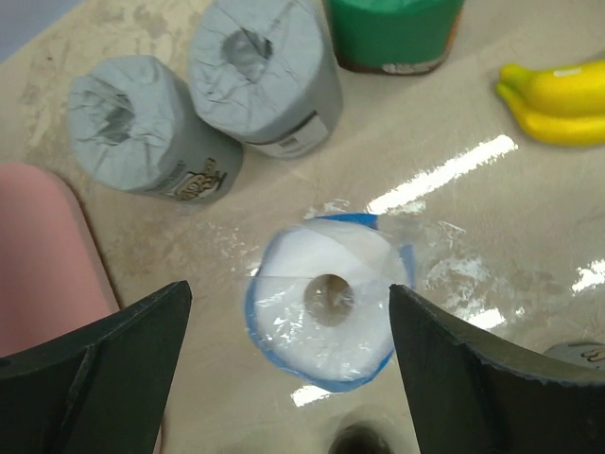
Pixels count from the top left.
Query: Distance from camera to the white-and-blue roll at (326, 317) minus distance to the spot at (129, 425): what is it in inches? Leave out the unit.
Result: 5.9
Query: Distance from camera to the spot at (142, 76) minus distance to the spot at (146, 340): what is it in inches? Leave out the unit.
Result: 6.5
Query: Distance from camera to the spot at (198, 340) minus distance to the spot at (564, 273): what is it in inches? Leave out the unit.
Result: 3.0
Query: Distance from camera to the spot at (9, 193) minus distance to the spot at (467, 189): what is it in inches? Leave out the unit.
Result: 3.3
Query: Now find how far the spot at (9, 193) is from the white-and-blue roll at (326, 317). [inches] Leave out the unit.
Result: 15.7
